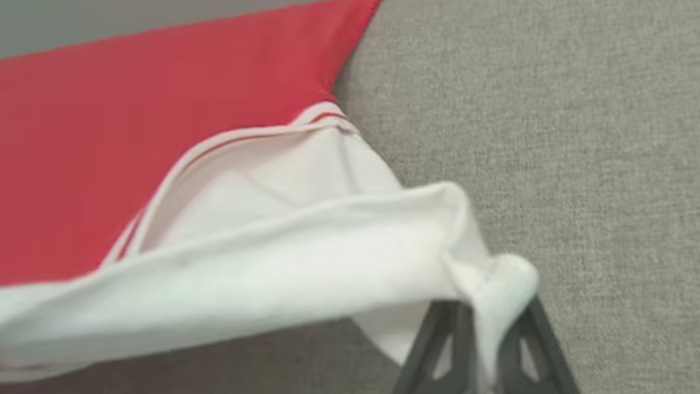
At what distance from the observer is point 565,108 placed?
0.687 feet

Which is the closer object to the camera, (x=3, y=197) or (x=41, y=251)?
(x=41, y=251)

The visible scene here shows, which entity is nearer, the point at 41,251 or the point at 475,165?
the point at 475,165

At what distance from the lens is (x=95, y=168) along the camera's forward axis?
0.254 metres

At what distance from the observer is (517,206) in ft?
0.632

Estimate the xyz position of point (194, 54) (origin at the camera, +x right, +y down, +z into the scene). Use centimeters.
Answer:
(-6.3, -5.8, 28.4)

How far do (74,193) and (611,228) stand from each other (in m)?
0.187

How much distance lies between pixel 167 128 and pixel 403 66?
0.297ft

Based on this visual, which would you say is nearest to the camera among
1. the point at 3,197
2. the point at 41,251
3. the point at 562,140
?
the point at 562,140

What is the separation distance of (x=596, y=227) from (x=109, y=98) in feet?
0.663

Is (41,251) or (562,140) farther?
(41,251)

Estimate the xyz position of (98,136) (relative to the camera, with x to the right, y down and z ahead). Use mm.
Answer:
(-94, -22, 265)

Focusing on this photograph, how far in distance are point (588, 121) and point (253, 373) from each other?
0.428ft

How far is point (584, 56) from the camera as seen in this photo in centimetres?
22.2

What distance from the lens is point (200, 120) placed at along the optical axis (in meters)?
0.250

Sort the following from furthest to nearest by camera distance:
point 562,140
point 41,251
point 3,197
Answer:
point 3,197 → point 41,251 → point 562,140

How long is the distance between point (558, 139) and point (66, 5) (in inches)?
20.80

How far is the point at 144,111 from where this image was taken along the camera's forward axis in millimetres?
267

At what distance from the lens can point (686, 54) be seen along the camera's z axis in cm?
20.5

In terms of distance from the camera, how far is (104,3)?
0.593m

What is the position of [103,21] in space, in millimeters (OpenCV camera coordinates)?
(-211, -151, 611)

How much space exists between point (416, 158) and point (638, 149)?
2.87 inches

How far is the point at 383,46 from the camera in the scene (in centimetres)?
26.5
